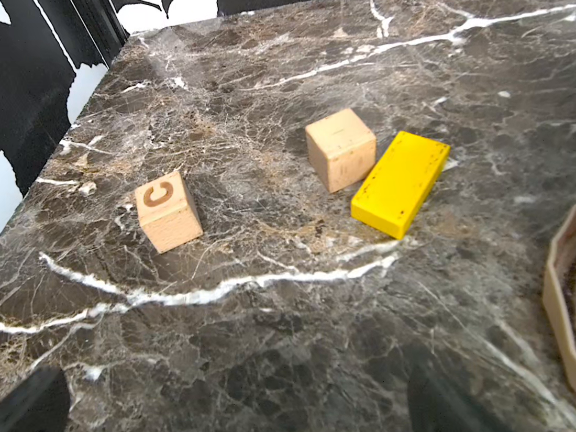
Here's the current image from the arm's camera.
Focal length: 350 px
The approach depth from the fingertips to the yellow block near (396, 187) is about 0.102 metres.
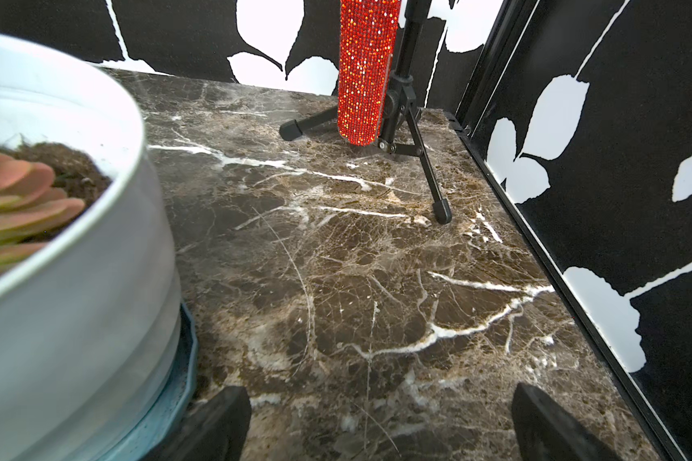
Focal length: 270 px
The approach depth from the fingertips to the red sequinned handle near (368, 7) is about 0.143 metres.
